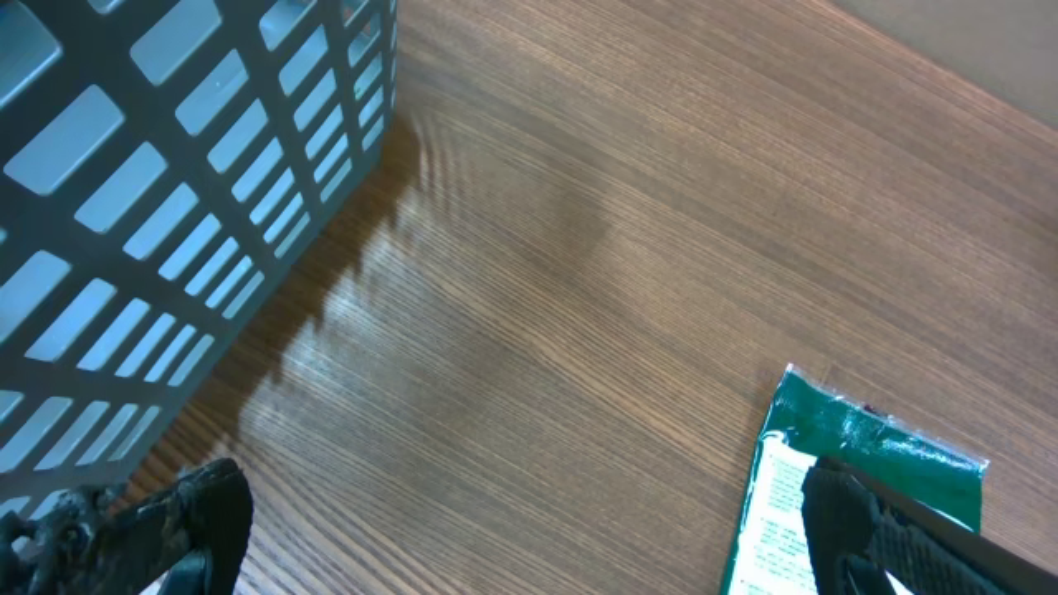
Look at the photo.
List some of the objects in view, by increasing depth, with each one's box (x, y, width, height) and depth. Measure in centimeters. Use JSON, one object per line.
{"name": "gray plastic basket", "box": [0, 0, 395, 517], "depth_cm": 15.2}
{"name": "green plastic packet", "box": [721, 365, 268, 230], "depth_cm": 31.4}

